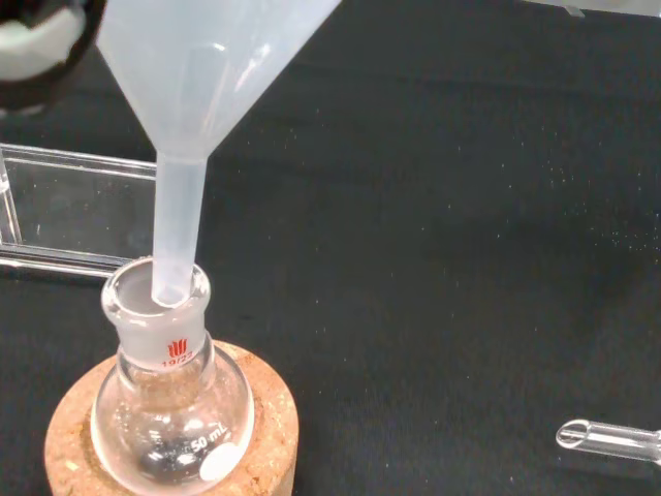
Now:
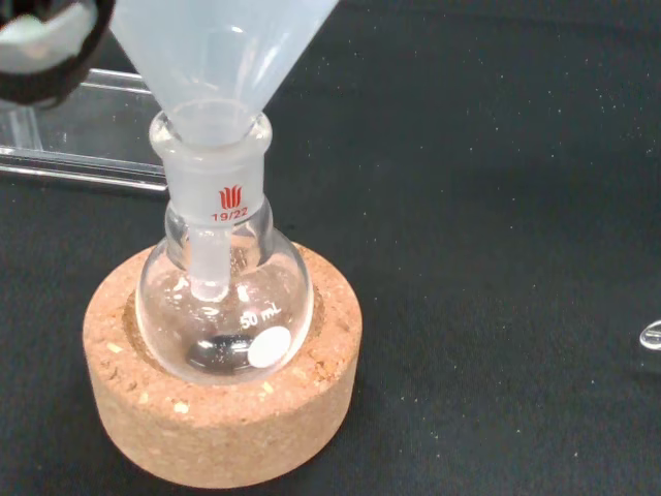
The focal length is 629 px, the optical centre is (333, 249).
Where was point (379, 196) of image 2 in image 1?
[332, 284]
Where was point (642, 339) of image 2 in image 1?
[558, 438]
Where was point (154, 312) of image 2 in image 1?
[108, 431]
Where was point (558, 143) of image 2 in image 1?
[503, 225]
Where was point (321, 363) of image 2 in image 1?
[256, 479]
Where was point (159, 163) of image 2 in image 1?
[127, 253]
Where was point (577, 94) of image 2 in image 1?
[526, 171]
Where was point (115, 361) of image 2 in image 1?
[71, 479]
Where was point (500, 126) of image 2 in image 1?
[450, 207]
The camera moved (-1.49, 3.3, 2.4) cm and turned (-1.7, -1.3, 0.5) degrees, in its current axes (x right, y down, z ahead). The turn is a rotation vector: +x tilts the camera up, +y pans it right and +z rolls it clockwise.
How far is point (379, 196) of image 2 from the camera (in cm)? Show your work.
In image 1: (332, 284)
Lens distortion: small
With the camera's turn undone = (332, 284) rotated by (1.7, 1.3, -0.5) degrees = (346, 265)
Parallax in y = 265 - 196 = 69 px
Pixels from centre = 265 - 249 = 16 px
Depth = (focal length * move down - pixels from centre * move ahead) / parallax = (629 * 3.3 - 16 * 2.4) / 69 = (2075.7 - 38.4) / 69 = 2037.3 / 69 = 29.5 cm
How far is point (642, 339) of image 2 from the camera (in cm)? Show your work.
In image 1: (558, 438)
Lens distortion: small
With the camera's turn undone = (558, 438) rotated by (1.7, 1.3, -0.5) degrees = (574, 417)
Parallax in y = 417 - 339 = 78 px
Pixels from centre = 417 - 249 = 168 px
Depth = (focal length * move down - pixels from centre * move ahead) / parallax = (629 * 3.3 - 168 * 2.4) / 78 = (2075.7 - 403.2) / 78 = 1672.5 / 78 = 21.4 cm
